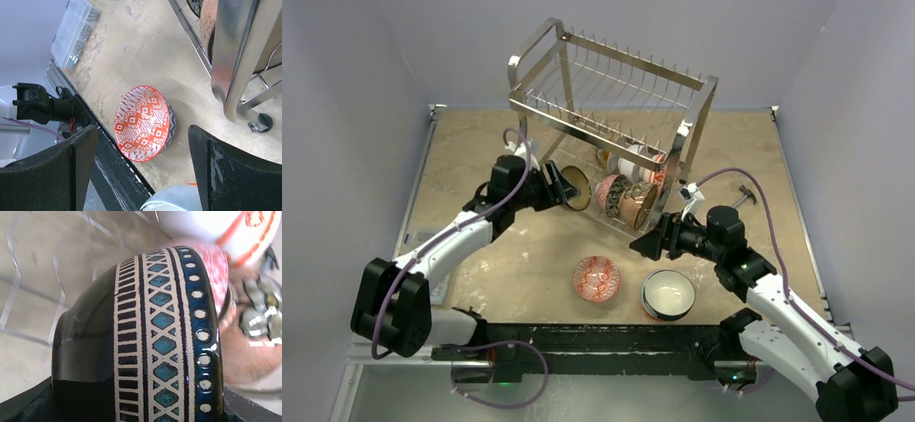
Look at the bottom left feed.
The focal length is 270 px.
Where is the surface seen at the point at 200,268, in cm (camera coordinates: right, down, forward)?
(2.1, -1.7, 9.5)

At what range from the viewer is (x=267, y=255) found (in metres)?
0.56

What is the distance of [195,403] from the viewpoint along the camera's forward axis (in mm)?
81

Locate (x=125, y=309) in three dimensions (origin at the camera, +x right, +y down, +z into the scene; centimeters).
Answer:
(-0.5, -0.2, 9.2)

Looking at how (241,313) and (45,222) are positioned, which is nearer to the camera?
(241,313)

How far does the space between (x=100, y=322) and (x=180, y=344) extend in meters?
0.03

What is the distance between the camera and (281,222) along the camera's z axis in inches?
24.96

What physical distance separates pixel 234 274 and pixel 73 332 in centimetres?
20.6

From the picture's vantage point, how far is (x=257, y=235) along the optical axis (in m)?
0.29

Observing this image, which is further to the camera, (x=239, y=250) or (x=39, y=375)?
(x=239, y=250)

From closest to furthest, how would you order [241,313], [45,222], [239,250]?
[241,313] → [45,222] → [239,250]

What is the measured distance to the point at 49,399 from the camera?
0.10 meters

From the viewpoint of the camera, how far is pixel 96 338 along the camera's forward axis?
0.10 metres

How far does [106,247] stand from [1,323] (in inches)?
5.47

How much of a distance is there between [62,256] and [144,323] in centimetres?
21.7

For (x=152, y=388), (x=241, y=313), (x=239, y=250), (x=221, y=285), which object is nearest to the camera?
(x=152, y=388)

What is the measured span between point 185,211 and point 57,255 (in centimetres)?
13.3

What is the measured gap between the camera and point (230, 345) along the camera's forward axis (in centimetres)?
24.5

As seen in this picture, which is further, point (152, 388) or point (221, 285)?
point (221, 285)

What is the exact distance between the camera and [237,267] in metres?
0.29

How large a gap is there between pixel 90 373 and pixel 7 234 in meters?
0.20

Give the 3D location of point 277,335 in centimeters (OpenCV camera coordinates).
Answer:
(12.4, 1.8, 24.1)

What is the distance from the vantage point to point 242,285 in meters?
0.25
